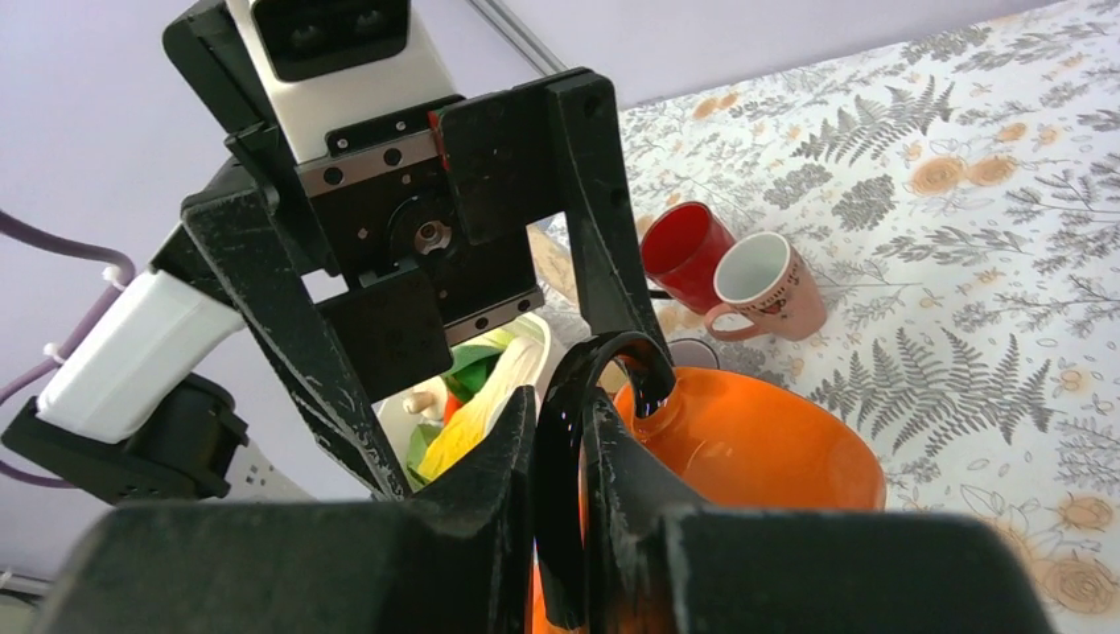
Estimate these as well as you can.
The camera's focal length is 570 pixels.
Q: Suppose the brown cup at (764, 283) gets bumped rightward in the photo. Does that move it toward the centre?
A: No.
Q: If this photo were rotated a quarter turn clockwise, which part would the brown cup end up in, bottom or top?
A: Bottom.
